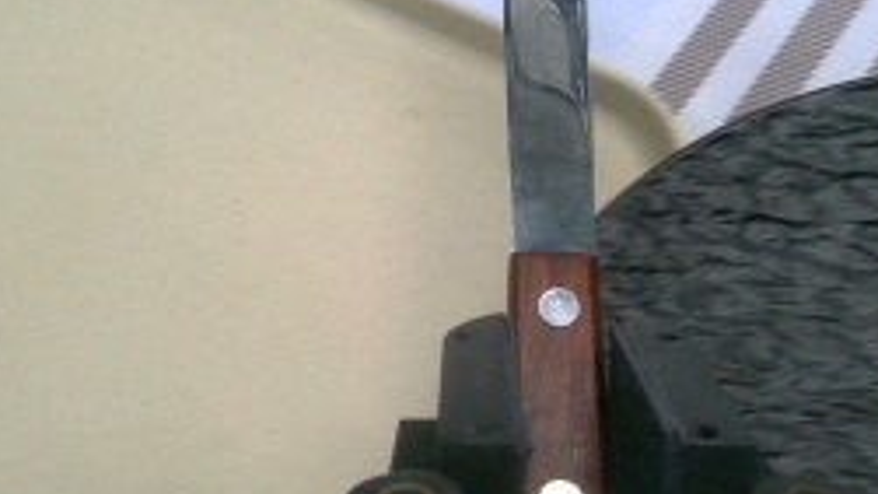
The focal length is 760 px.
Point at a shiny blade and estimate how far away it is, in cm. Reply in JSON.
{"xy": [543, 82], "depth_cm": 11.1}
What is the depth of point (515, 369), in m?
0.091
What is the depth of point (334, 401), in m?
0.181
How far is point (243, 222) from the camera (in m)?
0.207
